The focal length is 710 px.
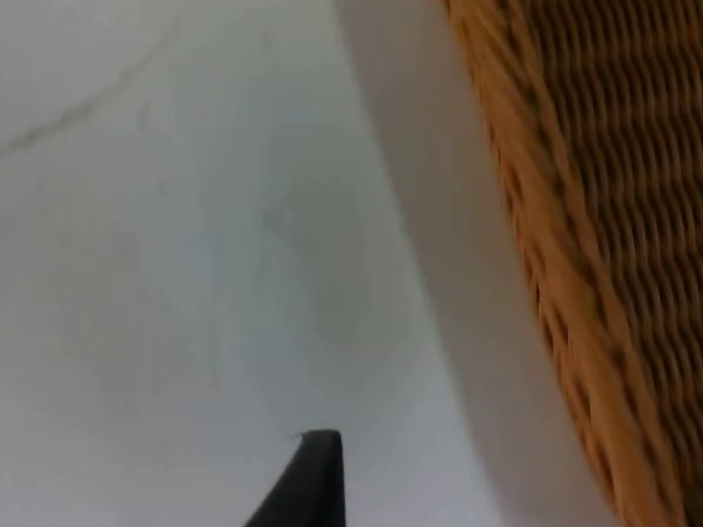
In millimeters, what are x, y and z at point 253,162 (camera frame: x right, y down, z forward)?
(-33, -35, 246)

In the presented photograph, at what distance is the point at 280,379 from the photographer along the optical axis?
0.236 metres

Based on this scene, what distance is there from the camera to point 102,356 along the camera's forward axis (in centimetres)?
22.5

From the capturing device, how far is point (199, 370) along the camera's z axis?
0.231 meters

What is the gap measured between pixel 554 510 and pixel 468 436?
0.133ft

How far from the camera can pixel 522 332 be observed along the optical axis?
0.258 metres

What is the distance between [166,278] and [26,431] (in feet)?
0.201

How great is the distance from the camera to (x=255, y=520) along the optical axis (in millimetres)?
119

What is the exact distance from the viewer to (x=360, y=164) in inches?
10.02

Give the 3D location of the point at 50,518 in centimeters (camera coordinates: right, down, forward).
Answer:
(-8.9, 7.6, 21.3)

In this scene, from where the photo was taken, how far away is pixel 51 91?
235 mm

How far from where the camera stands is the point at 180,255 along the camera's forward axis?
0.773 ft

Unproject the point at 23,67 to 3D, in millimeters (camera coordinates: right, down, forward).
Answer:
(-105, -63, 235)

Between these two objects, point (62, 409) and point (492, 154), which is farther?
point (492, 154)

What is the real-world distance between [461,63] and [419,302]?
0.300ft

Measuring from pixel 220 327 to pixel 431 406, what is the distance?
0.077 meters

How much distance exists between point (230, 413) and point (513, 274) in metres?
0.112

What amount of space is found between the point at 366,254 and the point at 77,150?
100 mm

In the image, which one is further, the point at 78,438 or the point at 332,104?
the point at 332,104

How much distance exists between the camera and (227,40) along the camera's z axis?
251mm
